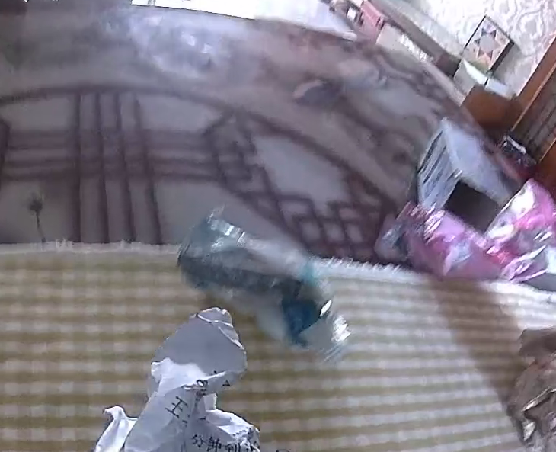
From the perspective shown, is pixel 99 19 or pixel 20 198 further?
pixel 99 19

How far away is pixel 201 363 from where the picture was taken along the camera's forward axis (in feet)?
0.328

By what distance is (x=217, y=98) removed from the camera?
37.6 centimetres

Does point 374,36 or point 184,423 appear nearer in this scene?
point 184,423

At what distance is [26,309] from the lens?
0.613 feet

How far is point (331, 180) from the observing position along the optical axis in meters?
0.343

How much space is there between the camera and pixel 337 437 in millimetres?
197

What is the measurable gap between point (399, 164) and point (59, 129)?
27.2 centimetres

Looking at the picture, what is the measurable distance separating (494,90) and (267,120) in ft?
8.126

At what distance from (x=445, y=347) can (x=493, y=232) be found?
0.317 ft

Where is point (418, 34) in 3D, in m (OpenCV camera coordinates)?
(0.929, -1.265, 2.767)

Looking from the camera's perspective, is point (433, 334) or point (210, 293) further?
point (433, 334)

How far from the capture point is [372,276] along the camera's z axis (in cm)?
28.2

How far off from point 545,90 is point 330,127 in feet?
8.151

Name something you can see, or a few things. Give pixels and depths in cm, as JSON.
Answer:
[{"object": "pink wrapper", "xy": [485, 237], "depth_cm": 28.5}, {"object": "blue label", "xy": [257, 286], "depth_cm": 20.0}, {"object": "patterned tabletop", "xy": [112, 142], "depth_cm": 29.4}]

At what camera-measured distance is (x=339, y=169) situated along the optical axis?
1.174ft

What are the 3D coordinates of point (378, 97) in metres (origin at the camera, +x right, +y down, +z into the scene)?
(0.114, -0.146, 0.501)

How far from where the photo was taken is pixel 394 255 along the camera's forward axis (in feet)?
1.009
